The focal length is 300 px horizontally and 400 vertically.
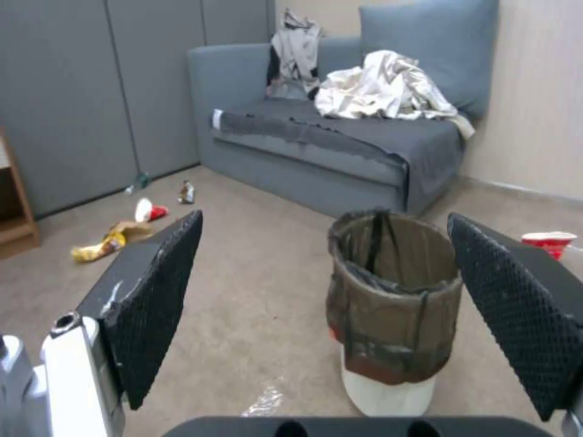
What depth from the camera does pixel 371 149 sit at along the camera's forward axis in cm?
106.1

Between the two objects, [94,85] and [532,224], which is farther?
[94,85]

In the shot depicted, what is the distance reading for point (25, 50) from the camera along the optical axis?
4.356 ft

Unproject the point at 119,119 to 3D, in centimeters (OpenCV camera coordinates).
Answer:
(-95.1, -44.1, 164.0)

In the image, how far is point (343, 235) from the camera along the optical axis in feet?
2.027

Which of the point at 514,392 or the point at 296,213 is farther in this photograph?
the point at 296,213

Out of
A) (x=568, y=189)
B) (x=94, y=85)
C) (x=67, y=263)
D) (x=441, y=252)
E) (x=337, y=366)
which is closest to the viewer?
(x=441, y=252)

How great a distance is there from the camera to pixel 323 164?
1.232 meters

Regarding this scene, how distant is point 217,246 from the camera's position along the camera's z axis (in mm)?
1158

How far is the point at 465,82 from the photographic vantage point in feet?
4.436

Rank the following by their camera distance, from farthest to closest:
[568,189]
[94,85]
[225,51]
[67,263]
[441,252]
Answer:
1. [225,51]
2. [94,85]
3. [568,189]
4. [67,263]
5. [441,252]

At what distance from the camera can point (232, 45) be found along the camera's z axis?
182.8 cm

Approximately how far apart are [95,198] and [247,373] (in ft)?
4.656

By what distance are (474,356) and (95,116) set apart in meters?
1.822

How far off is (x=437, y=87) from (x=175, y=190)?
1423mm

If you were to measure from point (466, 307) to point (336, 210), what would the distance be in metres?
0.579

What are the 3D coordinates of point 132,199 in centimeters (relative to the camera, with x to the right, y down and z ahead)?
(-86.7, -10.5, 162.1)

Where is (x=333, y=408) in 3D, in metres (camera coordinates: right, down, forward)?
(0.087, 0.282, 0.611)

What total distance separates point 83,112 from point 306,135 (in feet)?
3.846

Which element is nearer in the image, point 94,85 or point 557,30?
point 557,30

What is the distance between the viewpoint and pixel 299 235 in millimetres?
1194

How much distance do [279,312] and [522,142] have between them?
1.316 meters

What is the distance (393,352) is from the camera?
19.35 inches
